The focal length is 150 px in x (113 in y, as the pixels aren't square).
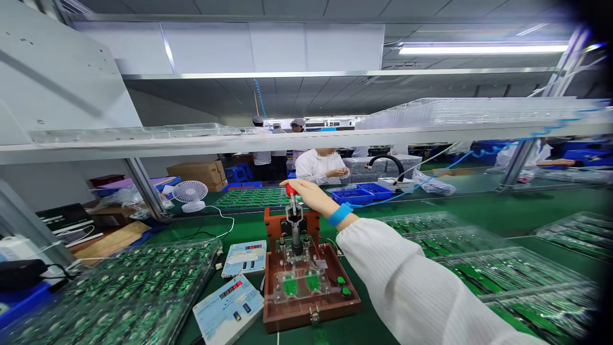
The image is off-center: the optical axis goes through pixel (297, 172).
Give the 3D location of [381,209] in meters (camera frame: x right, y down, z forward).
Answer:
(0.619, 0.366, 1.110)

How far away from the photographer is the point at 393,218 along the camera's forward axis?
58.7 centimetres

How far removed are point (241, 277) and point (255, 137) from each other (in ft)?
1.615

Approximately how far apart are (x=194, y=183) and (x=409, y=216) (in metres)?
1.092

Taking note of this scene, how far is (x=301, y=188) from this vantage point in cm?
30.4

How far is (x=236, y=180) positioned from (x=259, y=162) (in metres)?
0.730

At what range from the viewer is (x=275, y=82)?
10.964 feet

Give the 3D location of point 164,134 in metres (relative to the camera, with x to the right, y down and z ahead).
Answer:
(-0.300, -0.114, 0.337)

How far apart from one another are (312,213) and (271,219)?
0.092 metres

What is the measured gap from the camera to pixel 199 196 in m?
0.882

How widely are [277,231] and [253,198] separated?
0.705 metres

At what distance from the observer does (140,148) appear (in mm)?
375

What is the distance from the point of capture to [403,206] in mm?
1048

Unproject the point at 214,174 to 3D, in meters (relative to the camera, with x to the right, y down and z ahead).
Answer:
(-1.247, 0.038, 2.243)

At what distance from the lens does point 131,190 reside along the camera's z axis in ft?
2.547

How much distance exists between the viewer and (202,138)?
35.4cm

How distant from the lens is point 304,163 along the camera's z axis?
1.171 m
